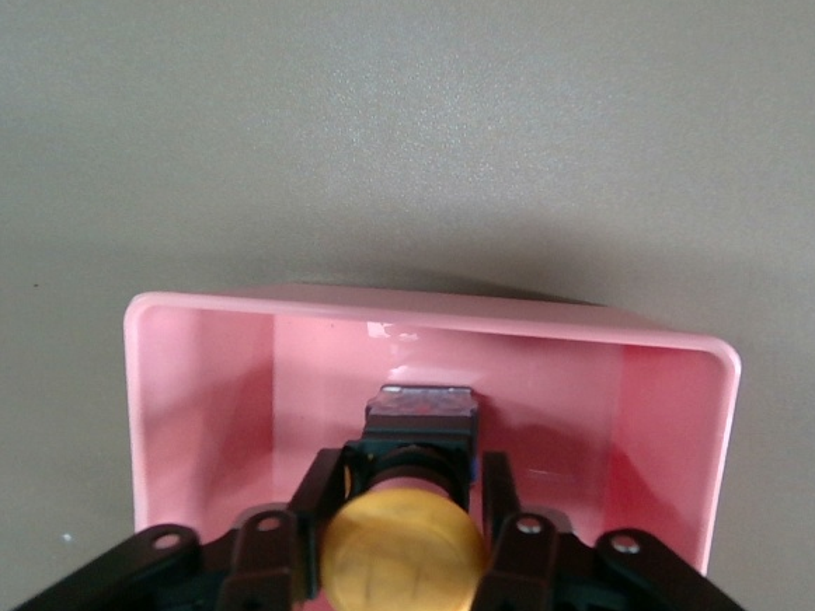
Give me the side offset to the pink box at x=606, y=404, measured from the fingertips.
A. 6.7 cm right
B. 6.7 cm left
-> A
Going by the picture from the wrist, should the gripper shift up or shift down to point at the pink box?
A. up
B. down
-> A
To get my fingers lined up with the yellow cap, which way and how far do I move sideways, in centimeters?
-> 0.1 cm left
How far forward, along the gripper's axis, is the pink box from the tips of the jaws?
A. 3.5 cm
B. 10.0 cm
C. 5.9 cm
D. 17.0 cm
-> A
